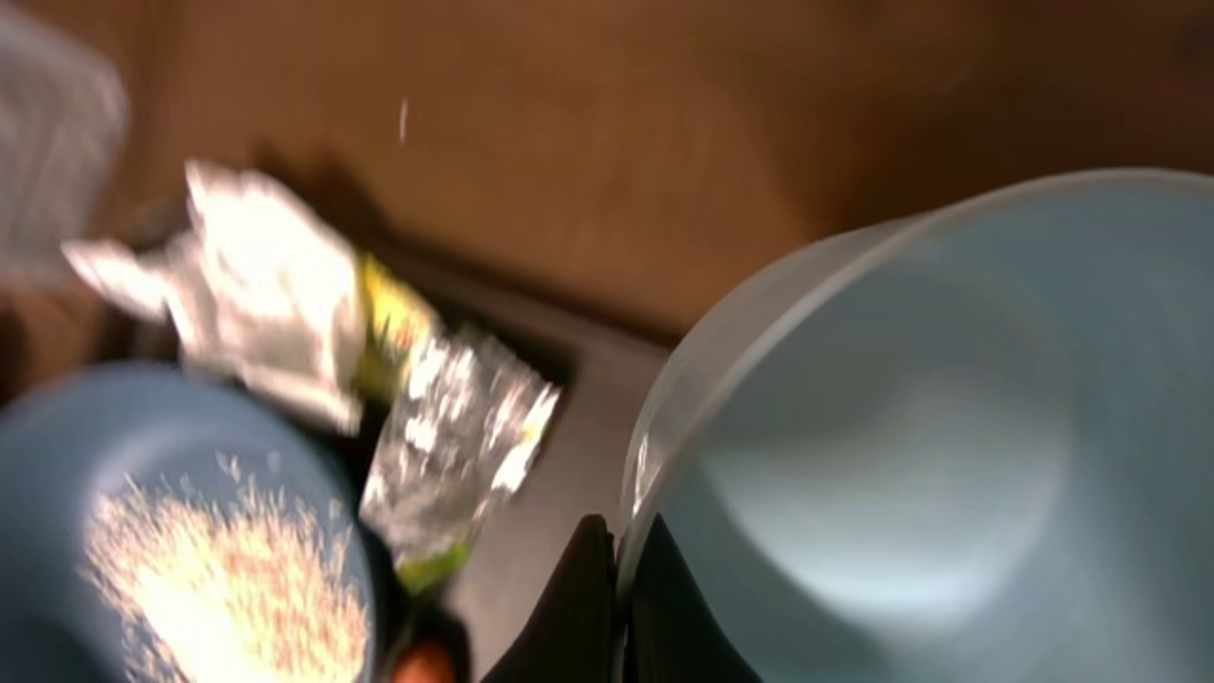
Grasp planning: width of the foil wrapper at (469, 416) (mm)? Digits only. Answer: 63
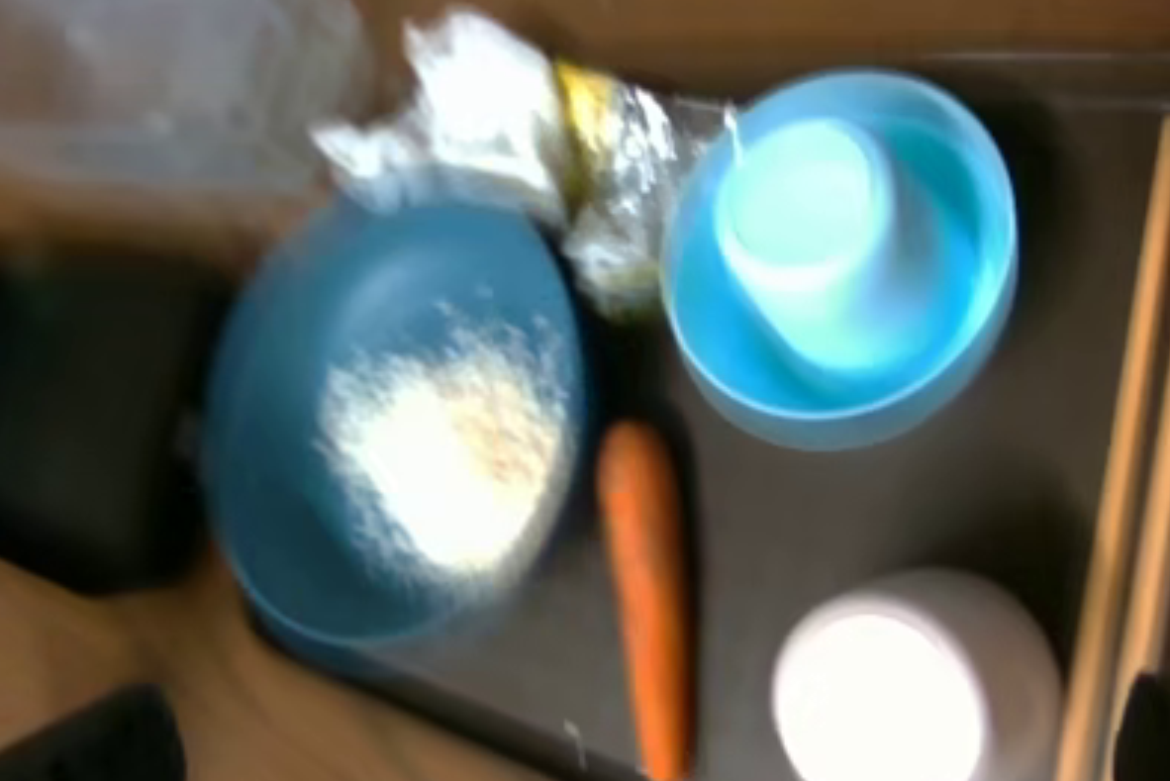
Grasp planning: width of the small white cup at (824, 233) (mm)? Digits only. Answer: 57
